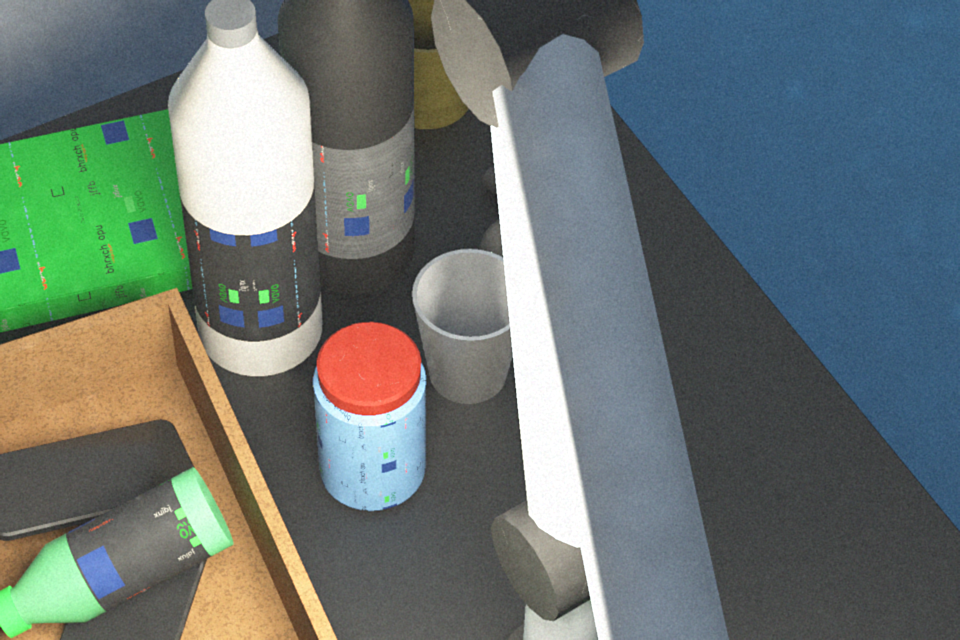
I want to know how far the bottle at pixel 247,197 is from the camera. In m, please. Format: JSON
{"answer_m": 1.39}

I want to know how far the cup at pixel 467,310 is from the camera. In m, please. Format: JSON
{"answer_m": 1.54}

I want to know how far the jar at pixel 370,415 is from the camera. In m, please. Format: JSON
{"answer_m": 1.39}

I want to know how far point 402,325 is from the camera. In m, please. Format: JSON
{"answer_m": 1.57}

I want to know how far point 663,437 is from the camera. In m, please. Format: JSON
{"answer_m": 0.89}

